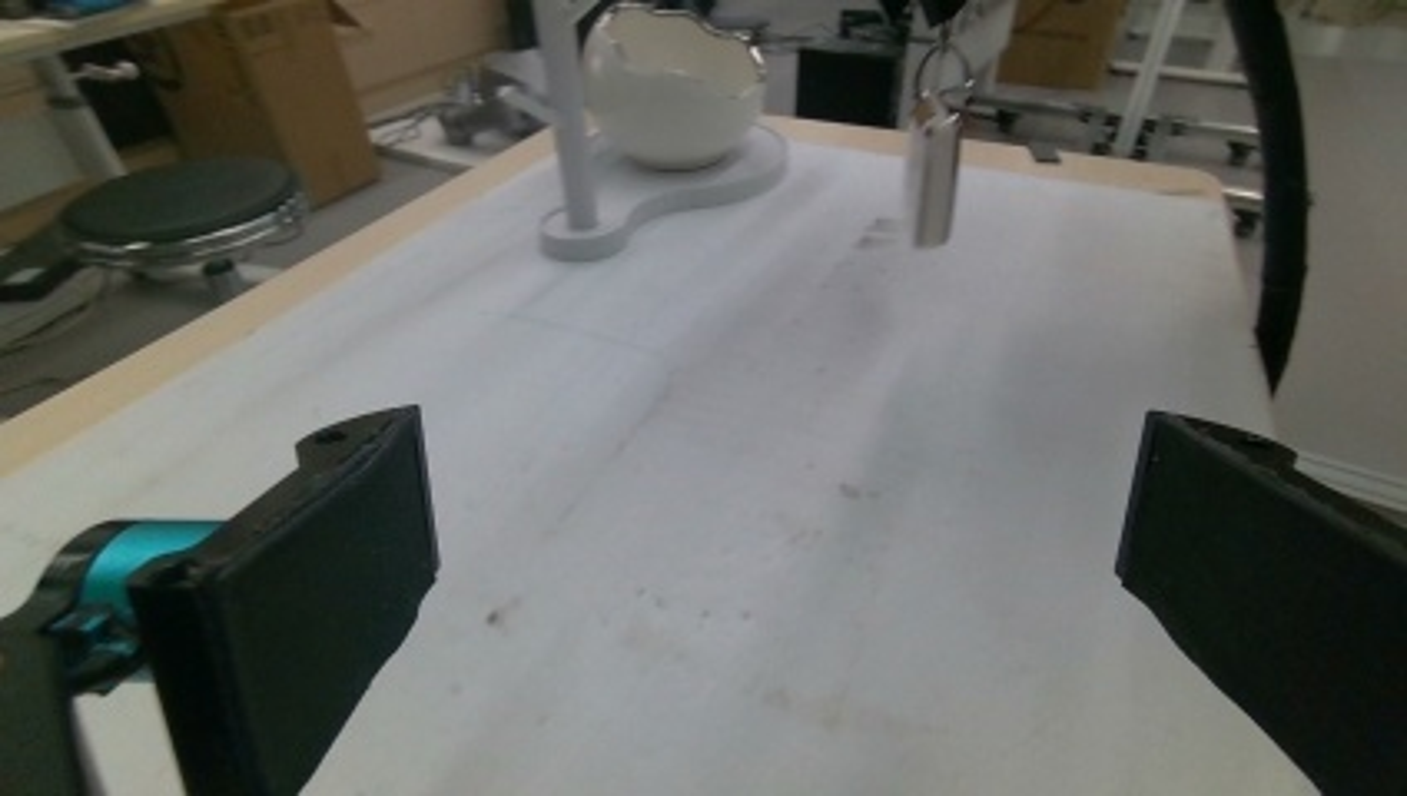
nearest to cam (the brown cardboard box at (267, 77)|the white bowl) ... the white bowl
